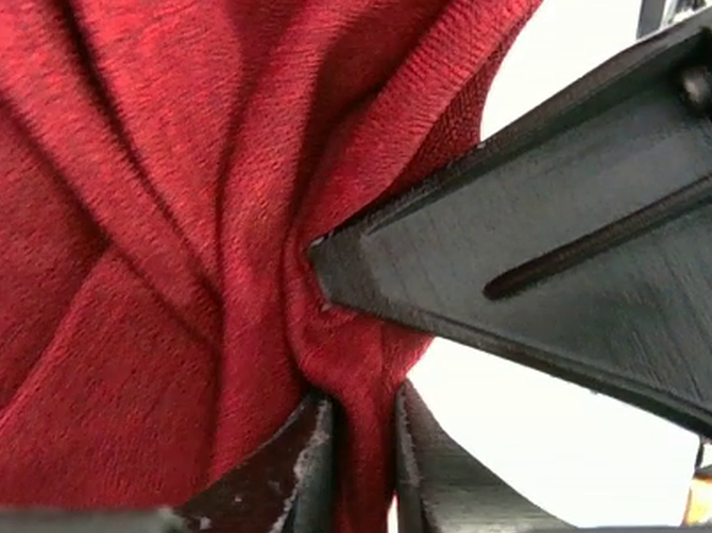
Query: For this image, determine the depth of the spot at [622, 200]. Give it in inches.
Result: About 4.3 inches.
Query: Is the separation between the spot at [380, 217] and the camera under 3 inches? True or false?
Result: false
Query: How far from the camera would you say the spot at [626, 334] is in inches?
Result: 4.2 inches.
